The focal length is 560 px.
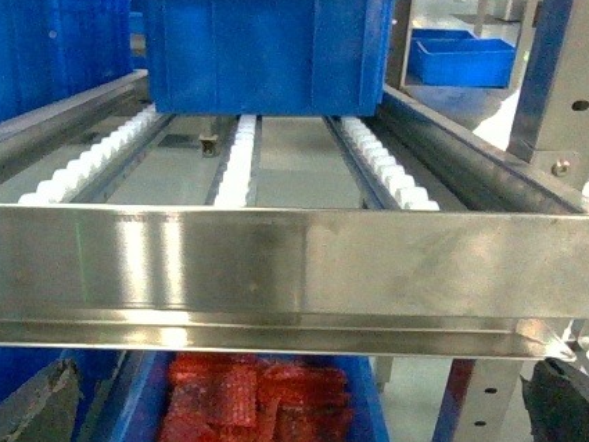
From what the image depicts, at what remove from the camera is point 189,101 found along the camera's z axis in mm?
783

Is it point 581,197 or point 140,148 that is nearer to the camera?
point 581,197

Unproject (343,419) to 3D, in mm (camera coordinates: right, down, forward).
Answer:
(74, 309, 858)

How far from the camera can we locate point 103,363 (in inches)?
39.07

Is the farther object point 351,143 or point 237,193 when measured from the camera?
point 351,143

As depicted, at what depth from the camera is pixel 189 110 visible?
30.94 inches

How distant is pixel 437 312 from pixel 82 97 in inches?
21.89

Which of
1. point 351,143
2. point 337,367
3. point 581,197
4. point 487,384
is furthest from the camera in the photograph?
point 337,367

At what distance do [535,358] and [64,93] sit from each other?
0.719 metres

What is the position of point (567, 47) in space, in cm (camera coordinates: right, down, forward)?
(19.1, -12.1, 41.3)

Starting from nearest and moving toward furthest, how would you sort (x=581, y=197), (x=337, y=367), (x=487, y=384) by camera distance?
(x=581, y=197) → (x=487, y=384) → (x=337, y=367)

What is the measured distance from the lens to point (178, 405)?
84.1 cm

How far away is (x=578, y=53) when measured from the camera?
414 mm

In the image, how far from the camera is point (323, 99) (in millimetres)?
783

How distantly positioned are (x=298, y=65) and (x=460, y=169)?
31.9cm

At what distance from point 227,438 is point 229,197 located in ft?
1.654

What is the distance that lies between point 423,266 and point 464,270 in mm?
25

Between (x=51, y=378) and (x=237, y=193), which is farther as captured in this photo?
(x=237, y=193)

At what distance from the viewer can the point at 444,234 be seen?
13.08 inches

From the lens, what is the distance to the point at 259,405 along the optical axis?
2.803 feet

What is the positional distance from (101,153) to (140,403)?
380mm

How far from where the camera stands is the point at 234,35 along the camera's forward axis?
2.457ft

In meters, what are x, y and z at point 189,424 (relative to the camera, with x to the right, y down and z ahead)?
(-0.156, 0.301, 0.794)
